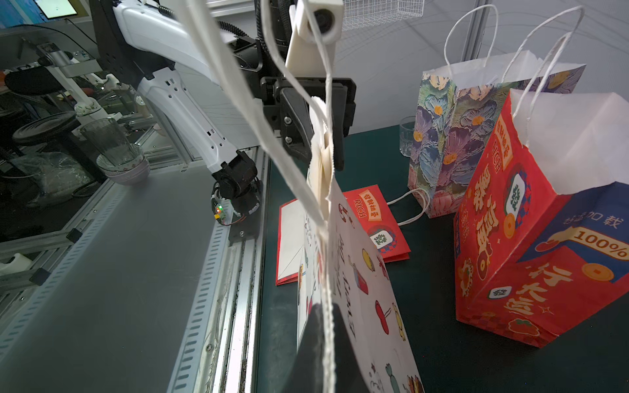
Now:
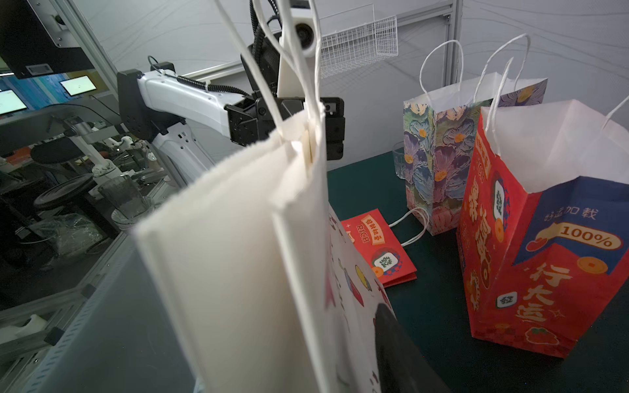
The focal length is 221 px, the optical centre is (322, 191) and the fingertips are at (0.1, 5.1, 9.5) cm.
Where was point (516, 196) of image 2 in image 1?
[540, 195]
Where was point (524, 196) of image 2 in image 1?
[551, 197]
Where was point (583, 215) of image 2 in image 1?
[605, 222]
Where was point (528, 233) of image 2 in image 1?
[543, 234]
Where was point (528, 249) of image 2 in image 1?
[537, 249]
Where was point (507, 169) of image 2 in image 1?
[535, 164]
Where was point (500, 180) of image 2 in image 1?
[522, 174]
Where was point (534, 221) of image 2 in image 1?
[553, 223]
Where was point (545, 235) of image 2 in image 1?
[558, 238]
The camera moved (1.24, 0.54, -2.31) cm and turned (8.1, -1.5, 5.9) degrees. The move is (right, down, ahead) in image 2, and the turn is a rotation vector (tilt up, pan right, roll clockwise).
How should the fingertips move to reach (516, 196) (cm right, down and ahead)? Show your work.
Same point in image 1: (540, 195)
Lens distortion: small
Corrected for the turn = (540, 195) rotated by (-8.1, 1.5, -5.9) degrees = (554, 203)
Parallax in x = 554 - 516 = 38 px
Pixels from centre = 554 - 322 = 232 px
Depth = (focal length * move right - pixels from centre * move ahead) / parallax = (221 * 1.24 - 232 * (-2.31)) / 38 = (274.04 - (-535.92)) / 38 = 809.96 / 38 = 21.3 cm
Right of the camera = (x - centre x) * depth / focal length = (516 - 322) * 21.3 / 221 = 18.7 cm
Down from the camera = (y - centre y) * depth / focal length = (196 - 191) * 21.3 / 221 = 0.5 cm
Offset = (right, down, depth) - fingertips = (18.7, 0.5, 21.3) - (0.1, 5.1, 9.5) = (18.6, -4.6, 11.8) cm
Between the fingers? no
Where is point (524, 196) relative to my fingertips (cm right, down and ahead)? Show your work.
Same point in image 1: (551, 197)
Lens distortion: small
Corrected for the turn = (551, 197) rotated by (-8.1, 1.5, -5.9) degrees = (566, 204)
Parallax in x = 566 - 524 = 42 px
Pixels from centre = 566 - 322 = 244 px
Depth = (focal length * move right - pixels from centre * move ahead) / parallax = (221 * 1.24 - 244 * (-2.31)) / 42 = (274.04 - (-563.64)) / 42 = 837.68 / 42 = 19.9 cm
Right of the camera = (x - centre x) * depth / focal length = (524 - 322) * 19.9 / 221 = 18.2 cm
Down from the camera = (y - centre y) * depth / focal length = (196 - 191) * 19.9 / 221 = 0.5 cm
Offset = (right, down, depth) - fingertips = (18.2, 0.5, 19.9) - (0.1, 5.1, 9.5) = (18.1, -4.6, 10.4) cm
Between the fingers? no
